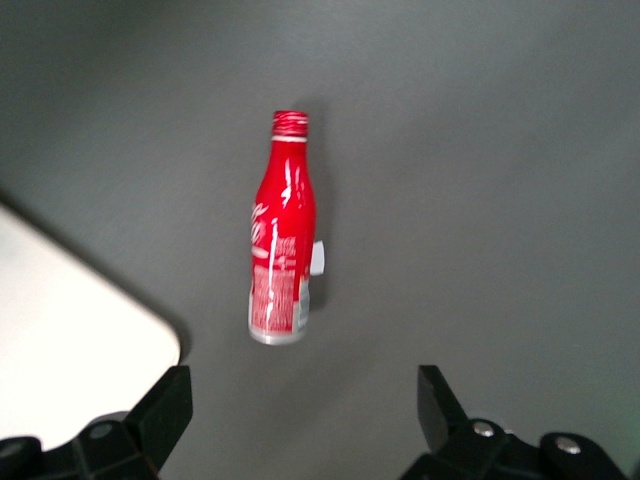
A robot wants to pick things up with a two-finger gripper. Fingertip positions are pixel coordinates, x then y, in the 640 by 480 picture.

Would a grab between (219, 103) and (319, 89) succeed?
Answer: No

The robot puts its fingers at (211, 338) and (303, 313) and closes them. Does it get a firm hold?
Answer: No

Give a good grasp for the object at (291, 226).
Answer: [[240, 224], [327, 230]]

